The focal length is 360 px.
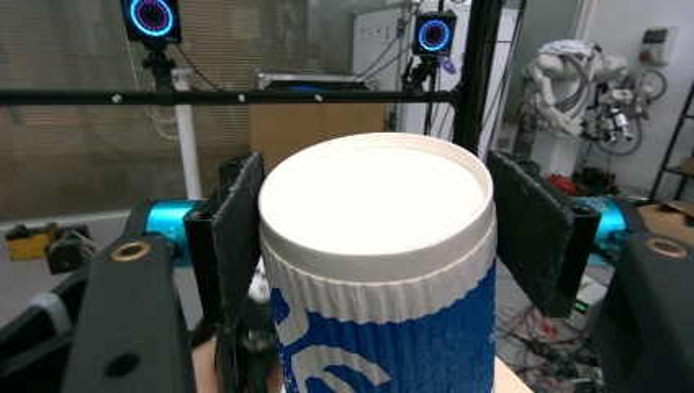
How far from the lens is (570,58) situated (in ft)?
8.35

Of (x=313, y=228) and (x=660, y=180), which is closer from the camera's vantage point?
(x=313, y=228)

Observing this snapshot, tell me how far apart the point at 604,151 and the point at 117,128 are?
381.2 cm

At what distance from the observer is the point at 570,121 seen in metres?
2.54

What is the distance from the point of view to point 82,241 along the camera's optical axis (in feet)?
6.12

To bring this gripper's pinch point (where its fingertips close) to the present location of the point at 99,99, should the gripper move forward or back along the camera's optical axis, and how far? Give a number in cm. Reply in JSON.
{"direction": "forward", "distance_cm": 87.6}

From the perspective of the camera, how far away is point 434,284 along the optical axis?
2.92 inches

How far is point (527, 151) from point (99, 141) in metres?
3.21

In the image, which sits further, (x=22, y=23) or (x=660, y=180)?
(x=660, y=180)

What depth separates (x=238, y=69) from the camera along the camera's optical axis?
221.0 centimetres

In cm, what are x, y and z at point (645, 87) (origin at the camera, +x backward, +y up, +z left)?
(-270.0, 82.7, -228.4)

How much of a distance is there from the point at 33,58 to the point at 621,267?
2.56 metres

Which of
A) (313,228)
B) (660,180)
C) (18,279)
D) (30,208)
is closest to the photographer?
(313,228)

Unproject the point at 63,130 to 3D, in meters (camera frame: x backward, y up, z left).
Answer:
(-2.118, 0.394, 1.706)

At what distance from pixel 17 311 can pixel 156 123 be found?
3.981 ft

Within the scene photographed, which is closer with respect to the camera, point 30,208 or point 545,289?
point 545,289

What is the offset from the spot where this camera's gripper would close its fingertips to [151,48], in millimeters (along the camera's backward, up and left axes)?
(-790, 383, 509)

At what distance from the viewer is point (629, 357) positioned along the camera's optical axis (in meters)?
0.06

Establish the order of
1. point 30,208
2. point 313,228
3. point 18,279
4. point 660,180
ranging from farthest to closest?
point 660,180 > point 30,208 > point 18,279 > point 313,228

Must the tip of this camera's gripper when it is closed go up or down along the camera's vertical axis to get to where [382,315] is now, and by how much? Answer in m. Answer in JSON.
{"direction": "down", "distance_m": 0.019}

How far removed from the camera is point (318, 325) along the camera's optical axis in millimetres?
80

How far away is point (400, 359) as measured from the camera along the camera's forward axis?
0.08m

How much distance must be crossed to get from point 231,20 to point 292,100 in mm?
1258

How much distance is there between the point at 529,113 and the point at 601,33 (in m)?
0.99

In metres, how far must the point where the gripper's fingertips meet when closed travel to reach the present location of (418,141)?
0.03

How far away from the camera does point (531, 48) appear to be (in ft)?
9.10

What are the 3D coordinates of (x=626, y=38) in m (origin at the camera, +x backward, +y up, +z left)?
(-2.857, 1.273, -2.257)
